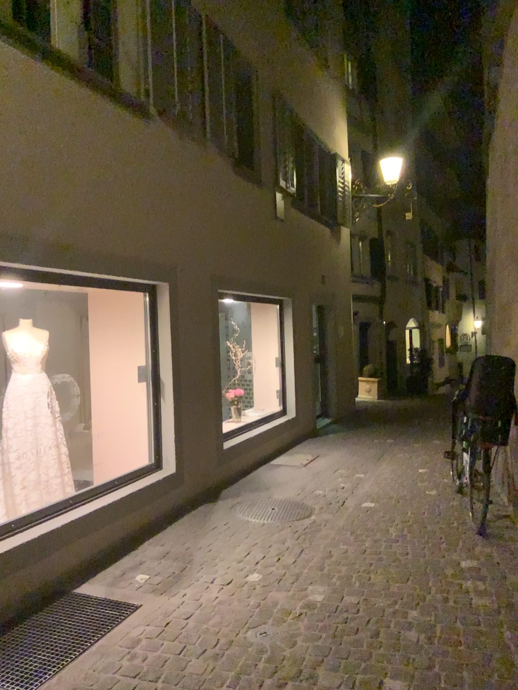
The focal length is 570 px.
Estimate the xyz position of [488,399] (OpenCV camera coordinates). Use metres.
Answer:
(1.66, 0.44, 4.14)

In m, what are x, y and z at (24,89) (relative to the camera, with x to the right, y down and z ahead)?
(-1.43, -1.53, 3.53)

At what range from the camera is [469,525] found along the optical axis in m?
4.21

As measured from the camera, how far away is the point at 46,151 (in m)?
3.71

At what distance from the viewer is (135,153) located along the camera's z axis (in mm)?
4688

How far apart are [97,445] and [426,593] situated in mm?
2652

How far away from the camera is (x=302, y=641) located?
2906mm

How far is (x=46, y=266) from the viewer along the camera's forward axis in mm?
3715

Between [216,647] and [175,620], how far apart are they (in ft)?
1.22

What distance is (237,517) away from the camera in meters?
4.86

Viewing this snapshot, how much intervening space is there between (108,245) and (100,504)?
6.27 feet

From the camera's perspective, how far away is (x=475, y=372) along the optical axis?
4.19 m

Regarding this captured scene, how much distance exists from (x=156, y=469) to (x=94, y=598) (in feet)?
5.14

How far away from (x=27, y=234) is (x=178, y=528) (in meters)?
2.53

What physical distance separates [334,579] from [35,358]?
2.87 metres

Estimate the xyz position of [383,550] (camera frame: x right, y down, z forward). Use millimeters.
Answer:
(869, 1475, 3988)

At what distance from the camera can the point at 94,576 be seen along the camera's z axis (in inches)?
148

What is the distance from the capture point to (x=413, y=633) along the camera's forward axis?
2906mm
